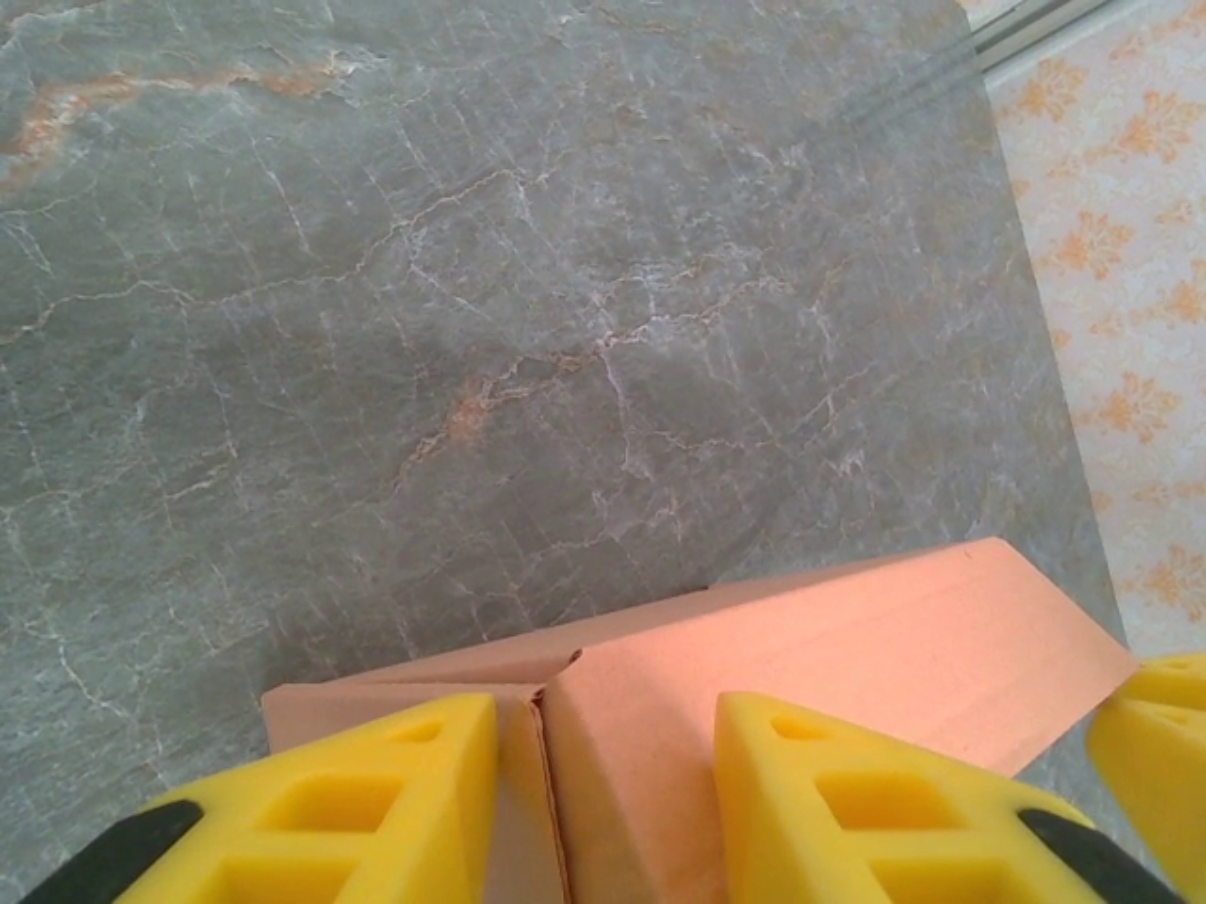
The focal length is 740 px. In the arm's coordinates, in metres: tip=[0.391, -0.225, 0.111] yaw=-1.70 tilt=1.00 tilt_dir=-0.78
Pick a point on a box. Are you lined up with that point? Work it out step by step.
Box: at (830, 650)
Going straight down, the gripper lands at: (603, 727)
Offset right in the picture ≈ 0.043 m
Offset up in the picture ≈ 0.010 m
Picture right, in the arm's axes = (cos(yaw), sin(yaw)) = (cos(-1.70), sin(-1.70)) = (-0.129, -0.992)
Picture up, in the arm's axes = (-sin(yaw), cos(yaw)) = (0.992, -0.129)
Move = offset right · picture right + offset up · picture up = 0.043 · (-0.129, -0.992) + 0.010 · (0.992, -0.129) = (0.004, -0.044) m
Goal = tip + move = (0.391, -0.225) + (0.004, -0.044) = (0.395, -0.269) m
Distance to move = √(0.004² + (-0.044)²) = 0.044 m
Lined up (within 0.02 m)? 0.044 ≥ 0.02, so no
